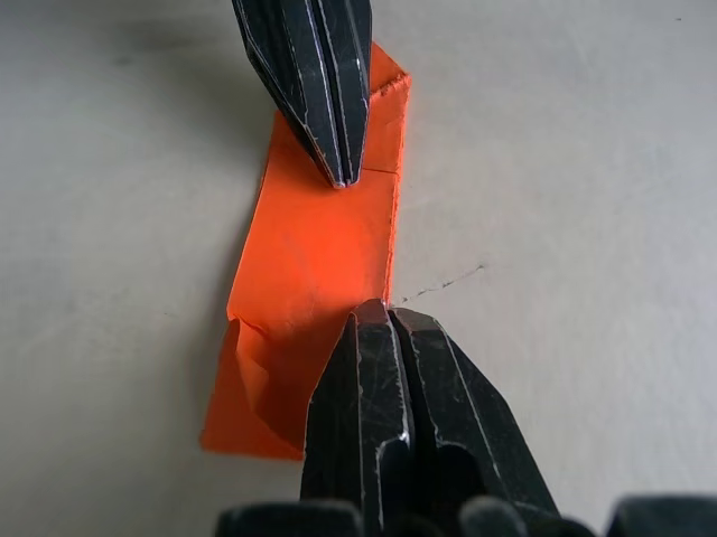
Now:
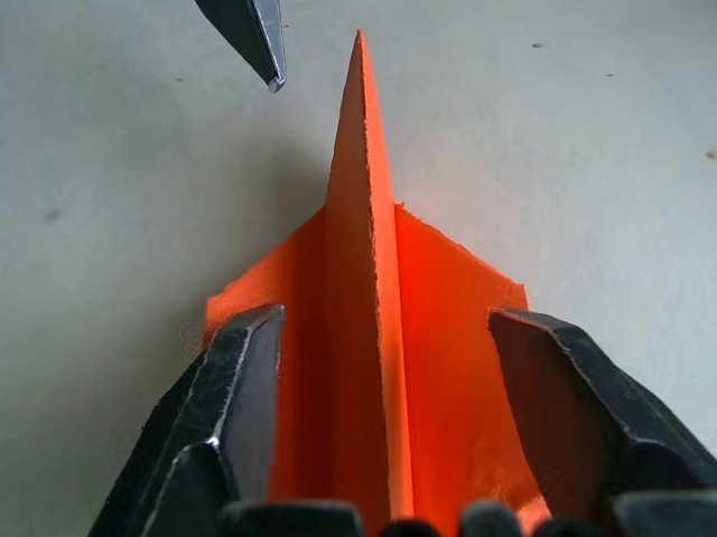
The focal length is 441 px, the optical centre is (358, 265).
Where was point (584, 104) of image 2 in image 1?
[657, 32]
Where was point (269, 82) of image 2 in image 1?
moved
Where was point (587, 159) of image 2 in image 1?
[661, 80]
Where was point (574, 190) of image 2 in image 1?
[647, 105]
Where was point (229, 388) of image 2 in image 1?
on the gripper
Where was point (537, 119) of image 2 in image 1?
[609, 39]
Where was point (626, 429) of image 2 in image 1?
on the gripper
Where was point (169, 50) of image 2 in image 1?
out of view
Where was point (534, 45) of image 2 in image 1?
out of view
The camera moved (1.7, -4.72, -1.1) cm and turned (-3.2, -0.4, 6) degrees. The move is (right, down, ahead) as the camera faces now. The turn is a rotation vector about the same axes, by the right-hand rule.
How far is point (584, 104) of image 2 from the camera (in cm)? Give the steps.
Same point in image 1: (657, 32)
Lens distortion: small
Without the rotation = (657, 32) rotated by (3.2, 0.4, -6) degrees = (643, -33)
Disparity in y = -33 - 104 = -137 px
Pixels from centre = -33 - 265 = -298 px
Depth = (focal length × move down - pixels from centre × move ahead) / disparity = (441 × (-4.72) - (-298) × (-1.1)) / (-137) = (-2081.52 - 327.8) / (-137) = -2409.32 / (-137) = 17.6 cm
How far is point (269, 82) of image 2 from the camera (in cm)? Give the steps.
Same point in image 1: it moved, so can't triangulate
Depth ≈ 11.0 cm
